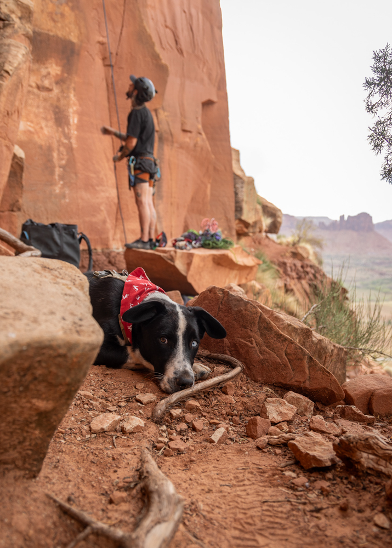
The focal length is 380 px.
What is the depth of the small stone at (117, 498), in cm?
147.4
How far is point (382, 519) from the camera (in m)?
1.371
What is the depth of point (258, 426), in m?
2.328
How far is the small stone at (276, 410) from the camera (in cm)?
256.1
